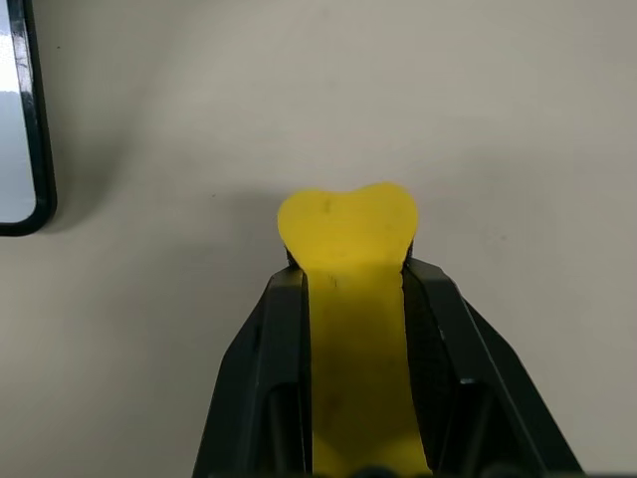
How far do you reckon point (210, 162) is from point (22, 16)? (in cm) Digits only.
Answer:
5.5
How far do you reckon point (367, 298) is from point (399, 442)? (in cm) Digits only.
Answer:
3.0
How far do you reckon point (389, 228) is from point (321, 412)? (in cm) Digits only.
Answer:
4.3
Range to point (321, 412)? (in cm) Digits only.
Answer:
8.1
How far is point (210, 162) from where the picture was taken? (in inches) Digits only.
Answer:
4.7
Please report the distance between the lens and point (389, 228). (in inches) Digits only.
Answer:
3.6
